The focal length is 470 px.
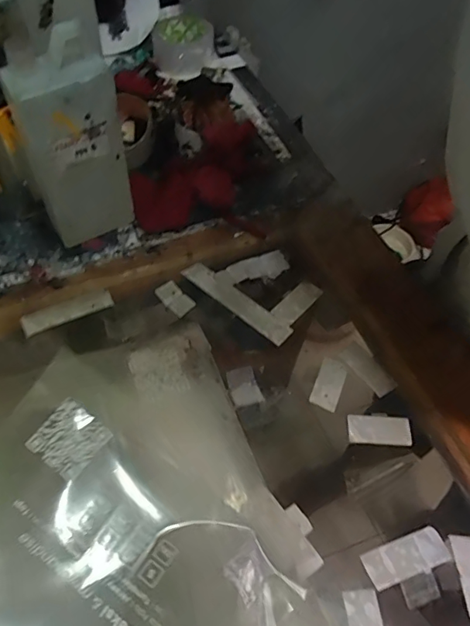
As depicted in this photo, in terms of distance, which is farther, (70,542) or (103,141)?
(103,141)

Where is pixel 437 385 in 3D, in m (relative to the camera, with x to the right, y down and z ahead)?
(0.188, 0.071, 0.473)

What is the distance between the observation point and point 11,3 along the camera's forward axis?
0.496m

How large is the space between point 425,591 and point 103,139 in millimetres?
491

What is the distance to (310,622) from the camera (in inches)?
14.16

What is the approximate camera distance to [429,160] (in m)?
1.586

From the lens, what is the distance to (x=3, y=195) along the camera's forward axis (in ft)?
1.738

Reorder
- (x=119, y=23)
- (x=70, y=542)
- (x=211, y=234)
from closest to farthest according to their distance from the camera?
(x=70, y=542) → (x=211, y=234) → (x=119, y=23)

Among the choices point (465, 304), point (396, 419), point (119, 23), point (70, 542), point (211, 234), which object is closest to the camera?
point (70, 542)

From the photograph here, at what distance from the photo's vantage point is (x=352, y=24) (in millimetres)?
1123

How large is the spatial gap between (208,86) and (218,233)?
0.855ft

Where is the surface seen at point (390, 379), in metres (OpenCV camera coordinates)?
(0.147, 0.066, 0.478)

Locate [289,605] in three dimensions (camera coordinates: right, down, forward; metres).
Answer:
(0.040, 0.228, 0.363)

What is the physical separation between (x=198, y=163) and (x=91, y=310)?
0.802 feet

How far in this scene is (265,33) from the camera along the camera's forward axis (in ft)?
3.184

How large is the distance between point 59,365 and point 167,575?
22.1 centimetres

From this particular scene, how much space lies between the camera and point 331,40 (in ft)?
3.676

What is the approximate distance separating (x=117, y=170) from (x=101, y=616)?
16.44 inches

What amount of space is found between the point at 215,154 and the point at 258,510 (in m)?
0.433

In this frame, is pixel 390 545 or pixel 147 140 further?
pixel 147 140

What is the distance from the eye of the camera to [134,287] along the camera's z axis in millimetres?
525

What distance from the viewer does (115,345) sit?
0.479 m

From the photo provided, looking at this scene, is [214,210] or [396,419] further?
[214,210]
